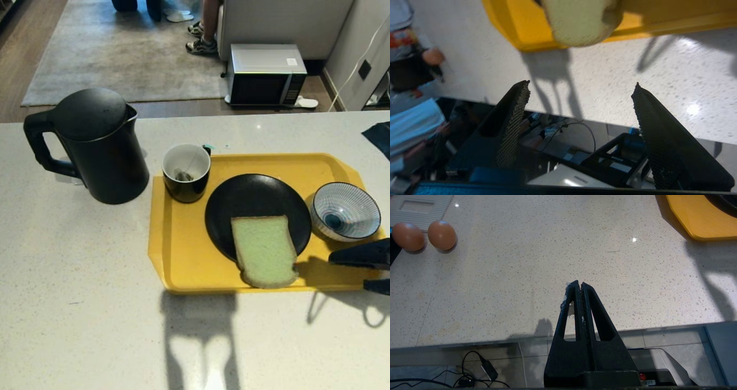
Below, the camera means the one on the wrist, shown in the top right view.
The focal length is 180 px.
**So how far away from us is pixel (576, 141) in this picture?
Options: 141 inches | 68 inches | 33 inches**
68 inches

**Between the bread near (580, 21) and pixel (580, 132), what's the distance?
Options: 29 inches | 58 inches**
58 inches

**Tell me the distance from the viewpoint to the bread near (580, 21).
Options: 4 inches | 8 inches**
8 inches

